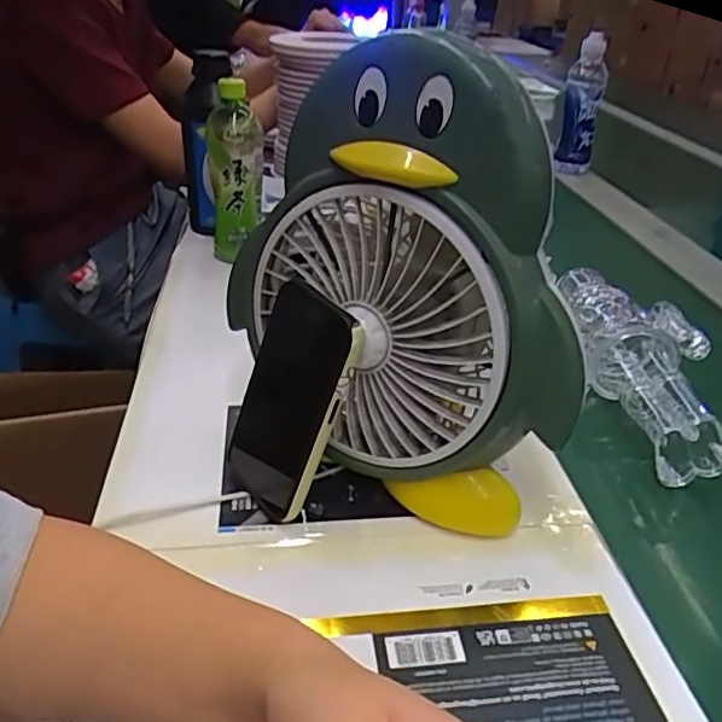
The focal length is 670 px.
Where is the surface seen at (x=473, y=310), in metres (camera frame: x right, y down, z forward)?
(0.064, -0.028, 0.382)

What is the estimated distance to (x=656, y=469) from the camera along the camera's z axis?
20.35 inches

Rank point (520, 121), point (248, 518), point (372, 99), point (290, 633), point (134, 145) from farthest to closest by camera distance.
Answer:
point (134, 145)
point (248, 518)
point (372, 99)
point (520, 121)
point (290, 633)

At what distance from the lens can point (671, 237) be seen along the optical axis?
958 mm

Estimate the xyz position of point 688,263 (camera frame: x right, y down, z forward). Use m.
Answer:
(0.432, -0.128, 0.889)

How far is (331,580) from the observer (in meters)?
0.418

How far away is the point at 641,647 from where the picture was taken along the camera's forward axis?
14.84 inches

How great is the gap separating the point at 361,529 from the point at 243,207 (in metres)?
0.473

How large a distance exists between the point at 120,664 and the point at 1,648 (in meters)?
0.064

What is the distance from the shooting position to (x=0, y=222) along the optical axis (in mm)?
1291

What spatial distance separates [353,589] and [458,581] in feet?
0.211

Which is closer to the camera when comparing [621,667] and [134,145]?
[621,667]

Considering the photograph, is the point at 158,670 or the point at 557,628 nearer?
the point at 158,670

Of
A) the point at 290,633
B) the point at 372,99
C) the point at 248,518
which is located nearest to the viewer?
the point at 290,633

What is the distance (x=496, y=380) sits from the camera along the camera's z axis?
1.289 feet

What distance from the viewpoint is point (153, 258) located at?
1.283 meters

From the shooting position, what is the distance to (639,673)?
1.191ft

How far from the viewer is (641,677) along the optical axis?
1.183ft

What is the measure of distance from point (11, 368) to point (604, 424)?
1130 millimetres

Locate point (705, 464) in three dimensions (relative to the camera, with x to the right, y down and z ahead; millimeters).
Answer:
(258, 77, 505)

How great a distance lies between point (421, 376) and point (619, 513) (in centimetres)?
25.7

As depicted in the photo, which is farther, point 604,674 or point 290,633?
point 604,674

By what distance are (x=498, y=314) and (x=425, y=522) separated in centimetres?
15.9
